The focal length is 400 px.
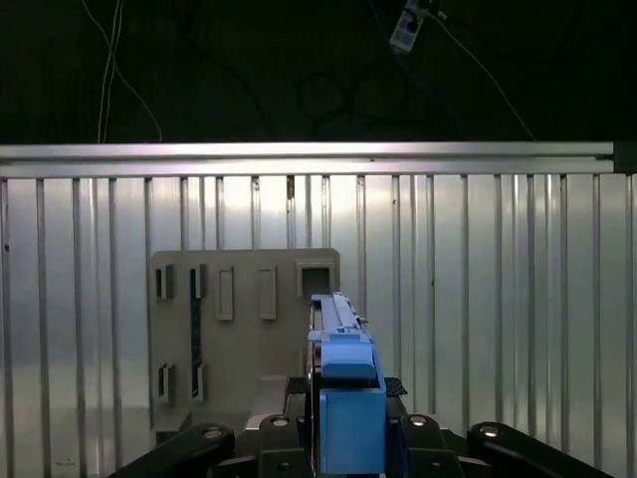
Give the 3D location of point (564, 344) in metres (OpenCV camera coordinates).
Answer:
(0.294, 0.119, 0.462)

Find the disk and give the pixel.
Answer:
(316, 423)

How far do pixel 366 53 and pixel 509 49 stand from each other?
1.553 feet

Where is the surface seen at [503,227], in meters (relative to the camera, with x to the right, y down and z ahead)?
(0.218, -0.019, 0.458)

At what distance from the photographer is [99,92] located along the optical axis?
4.072 ft

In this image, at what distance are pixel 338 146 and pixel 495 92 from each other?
3.500 ft

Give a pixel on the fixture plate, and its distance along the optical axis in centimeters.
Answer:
(244, 330), 43.8 centimeters

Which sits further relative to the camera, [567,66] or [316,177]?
[567,66]

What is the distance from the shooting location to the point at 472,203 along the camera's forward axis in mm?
457

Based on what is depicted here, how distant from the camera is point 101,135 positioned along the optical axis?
123.3cm

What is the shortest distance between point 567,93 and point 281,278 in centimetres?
132.7

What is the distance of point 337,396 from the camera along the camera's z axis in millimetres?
121

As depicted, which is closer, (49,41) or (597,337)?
(597,337)

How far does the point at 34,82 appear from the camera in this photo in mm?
1235

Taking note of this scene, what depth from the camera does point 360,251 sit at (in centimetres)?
45.5

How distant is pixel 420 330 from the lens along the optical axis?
456 millimetres

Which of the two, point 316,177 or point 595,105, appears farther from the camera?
point 595,105

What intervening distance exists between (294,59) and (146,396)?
1.113 metres

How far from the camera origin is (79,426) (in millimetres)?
442
